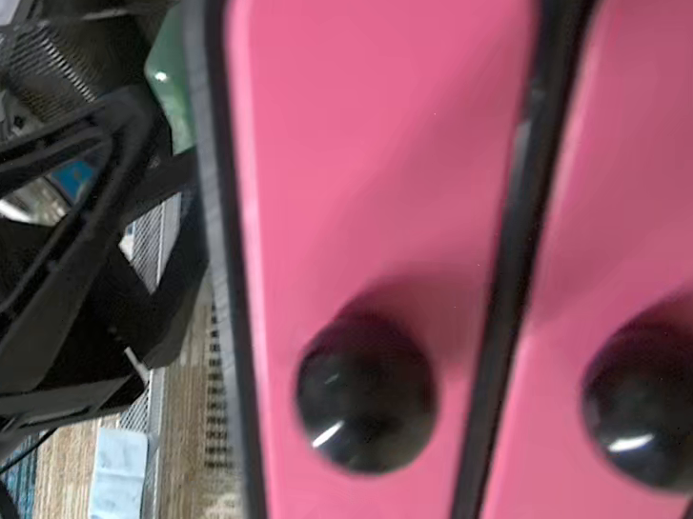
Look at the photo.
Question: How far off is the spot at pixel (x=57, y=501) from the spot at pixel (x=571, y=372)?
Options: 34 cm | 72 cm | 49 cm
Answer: 72 cm

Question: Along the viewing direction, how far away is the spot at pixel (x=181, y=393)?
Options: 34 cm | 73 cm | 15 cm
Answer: 73 cm

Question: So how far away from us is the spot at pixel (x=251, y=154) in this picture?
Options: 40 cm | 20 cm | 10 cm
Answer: 10 cm

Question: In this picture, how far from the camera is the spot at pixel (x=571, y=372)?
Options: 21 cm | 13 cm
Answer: 13 cm

